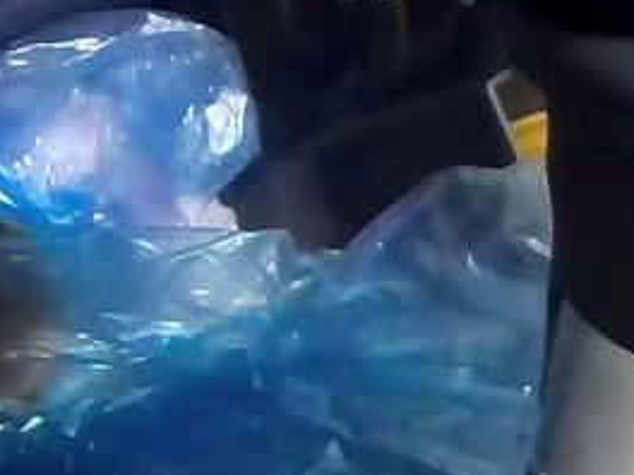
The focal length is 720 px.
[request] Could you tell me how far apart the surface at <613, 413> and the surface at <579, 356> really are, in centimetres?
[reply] 1.0 cm
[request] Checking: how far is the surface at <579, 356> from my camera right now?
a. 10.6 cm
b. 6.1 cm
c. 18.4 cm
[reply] a.
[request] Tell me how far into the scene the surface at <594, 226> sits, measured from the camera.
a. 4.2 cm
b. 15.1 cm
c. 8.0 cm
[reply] c.
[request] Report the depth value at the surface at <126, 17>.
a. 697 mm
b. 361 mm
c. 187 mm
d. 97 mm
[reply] b.
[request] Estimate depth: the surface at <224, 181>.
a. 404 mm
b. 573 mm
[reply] a.
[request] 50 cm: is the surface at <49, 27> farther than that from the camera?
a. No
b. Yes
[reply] a.
